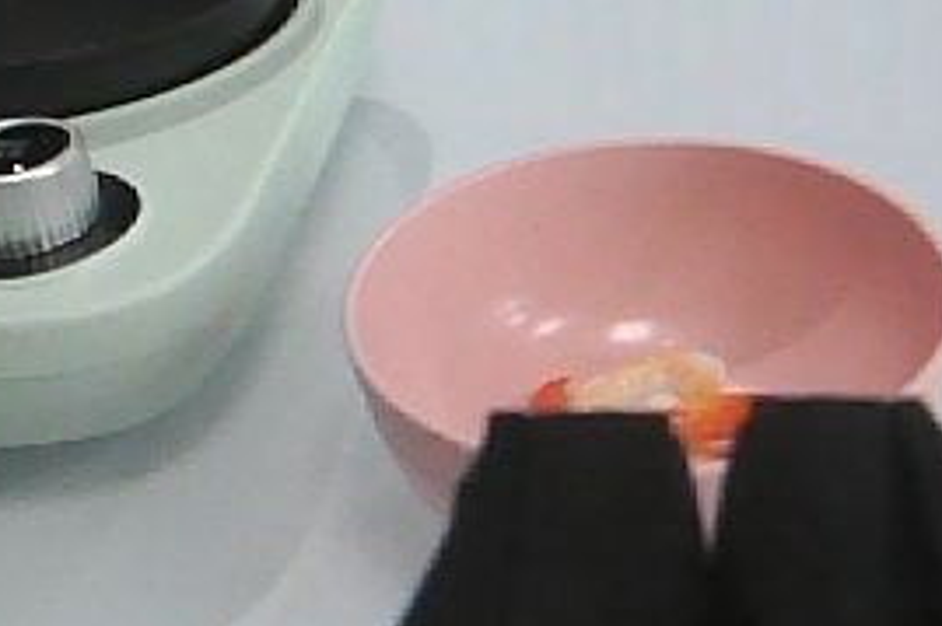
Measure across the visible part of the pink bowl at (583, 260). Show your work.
Real span: about 13.2 cm
Edges: (354, 361), (927, 229)
Apparent span = sqrt((927 - 354)^2 + (361 - 229)^2) = 588 px
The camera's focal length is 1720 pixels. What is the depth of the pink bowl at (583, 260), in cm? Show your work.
Depth = focal length * real span / apparent span = 1720 * 13.2 / 588 = 38.6 cm
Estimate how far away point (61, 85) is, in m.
0.437
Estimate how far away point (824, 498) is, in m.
0.101
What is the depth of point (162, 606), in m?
0.367
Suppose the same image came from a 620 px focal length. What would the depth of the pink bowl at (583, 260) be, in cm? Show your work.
Depth = focal length * real span / apparent span = 620 * 13.2 / 588 = 13.9 cm
